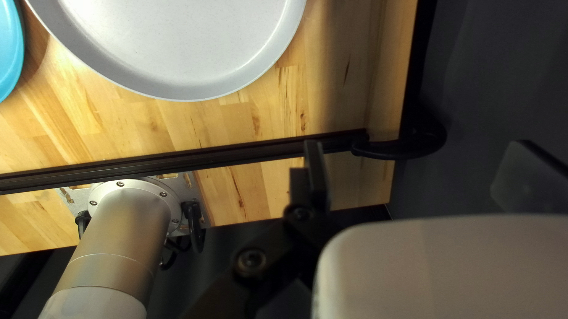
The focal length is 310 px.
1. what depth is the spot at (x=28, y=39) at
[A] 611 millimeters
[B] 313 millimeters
B
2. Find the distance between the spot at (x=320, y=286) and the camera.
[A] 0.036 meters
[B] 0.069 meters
B
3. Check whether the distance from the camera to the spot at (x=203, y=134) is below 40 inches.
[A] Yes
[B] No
A
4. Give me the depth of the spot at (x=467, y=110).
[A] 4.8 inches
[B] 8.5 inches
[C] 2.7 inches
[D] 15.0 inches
D
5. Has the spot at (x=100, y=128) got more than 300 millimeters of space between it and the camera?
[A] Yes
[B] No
A
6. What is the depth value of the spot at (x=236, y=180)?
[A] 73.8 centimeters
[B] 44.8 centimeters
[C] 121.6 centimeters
B
